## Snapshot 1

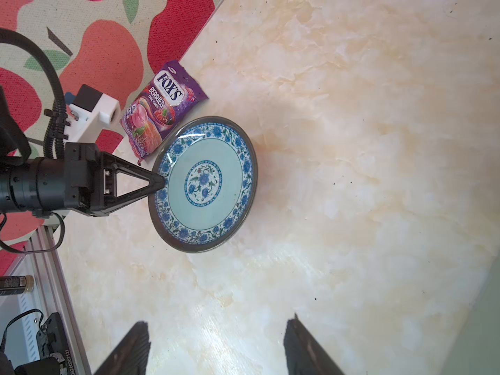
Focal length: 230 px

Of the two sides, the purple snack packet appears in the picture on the left.
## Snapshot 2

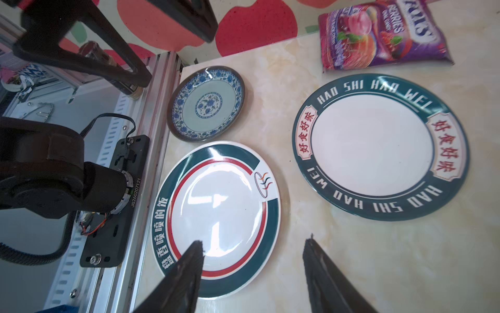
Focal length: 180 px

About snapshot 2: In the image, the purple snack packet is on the right.
